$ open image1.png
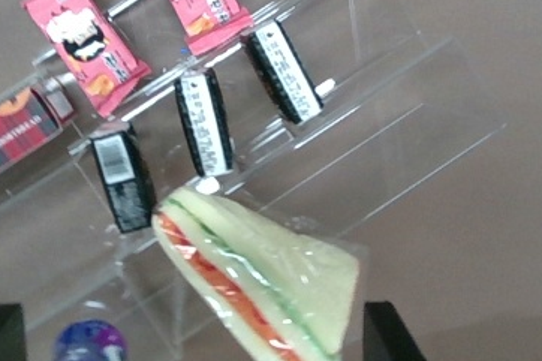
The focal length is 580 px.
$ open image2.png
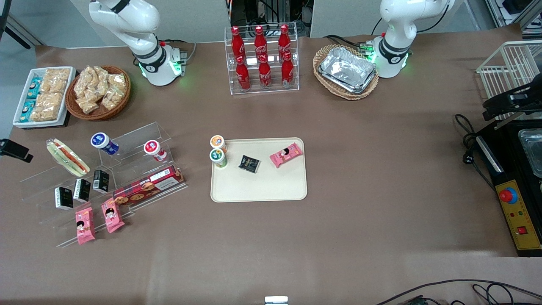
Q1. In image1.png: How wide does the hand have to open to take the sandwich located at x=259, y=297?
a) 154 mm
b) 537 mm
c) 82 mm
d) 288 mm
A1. c) 82 mm

